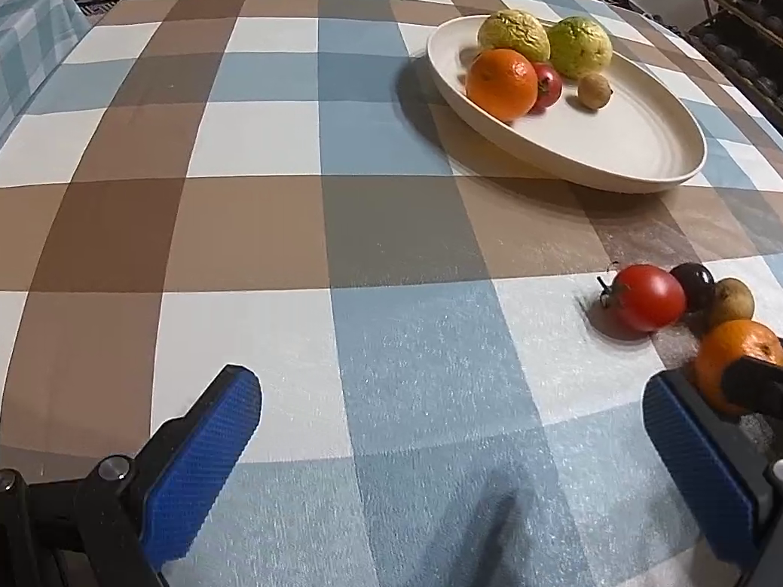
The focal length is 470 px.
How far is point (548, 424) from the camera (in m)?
0.15
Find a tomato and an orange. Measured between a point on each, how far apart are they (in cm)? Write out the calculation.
Tomato: pixel (645, 296), depth ≈ 17.5 cm
Orange: pixel (503, 85), depth ≈ 24.3 cm
Difference in the image plane ≈ 11.8 cm
Depth difference = 24.3 - 17.5 = 6.8 cm
Distance = √(difference in the image plane² + depth difference²) = √(11.8² + 6.8²) = 13.6 cm
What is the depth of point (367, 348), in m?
0.16
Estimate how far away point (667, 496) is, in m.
0.14
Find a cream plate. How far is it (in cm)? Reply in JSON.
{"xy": [641, 143], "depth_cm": 29.9}
